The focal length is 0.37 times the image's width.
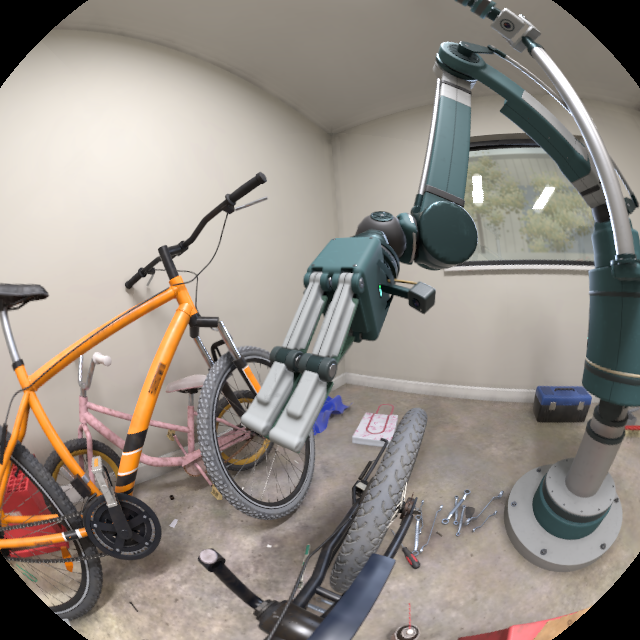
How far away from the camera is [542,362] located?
3.739ft

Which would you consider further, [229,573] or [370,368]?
[370,368]

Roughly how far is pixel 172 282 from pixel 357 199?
1779mm

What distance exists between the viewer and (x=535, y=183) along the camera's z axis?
1.966 meters

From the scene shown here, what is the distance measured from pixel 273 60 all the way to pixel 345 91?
2.139 ft

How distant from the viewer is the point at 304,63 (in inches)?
38.22

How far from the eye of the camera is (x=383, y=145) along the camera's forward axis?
166.2 centimetres

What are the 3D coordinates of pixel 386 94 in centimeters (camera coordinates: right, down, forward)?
(55.1, -186.8, 128.8)

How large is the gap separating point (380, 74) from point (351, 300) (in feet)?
6.734

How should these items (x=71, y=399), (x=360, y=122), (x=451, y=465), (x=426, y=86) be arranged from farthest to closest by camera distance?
(x=360, y=122), (x=426, y=86), (x=451, y=465), (x=71, y=399)

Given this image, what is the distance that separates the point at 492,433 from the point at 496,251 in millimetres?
2645

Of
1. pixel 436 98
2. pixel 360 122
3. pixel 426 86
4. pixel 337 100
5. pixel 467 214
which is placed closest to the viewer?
pixel 467 214

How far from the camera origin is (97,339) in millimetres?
396

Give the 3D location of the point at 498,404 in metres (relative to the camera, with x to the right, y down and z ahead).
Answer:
(1.281, 0.607, 1.300)

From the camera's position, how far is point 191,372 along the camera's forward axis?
3.344 ft

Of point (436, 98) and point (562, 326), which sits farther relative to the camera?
point (562, 326)

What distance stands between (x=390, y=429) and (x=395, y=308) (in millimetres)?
958

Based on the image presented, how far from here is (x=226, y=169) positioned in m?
1.109

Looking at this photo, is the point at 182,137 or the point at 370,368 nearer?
the point at 182,137

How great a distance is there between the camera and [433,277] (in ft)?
5.277

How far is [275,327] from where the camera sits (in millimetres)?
1473

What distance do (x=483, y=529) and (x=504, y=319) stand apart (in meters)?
1.340

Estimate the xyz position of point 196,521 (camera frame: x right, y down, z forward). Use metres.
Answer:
(-0.466, 0.760, 0.583)
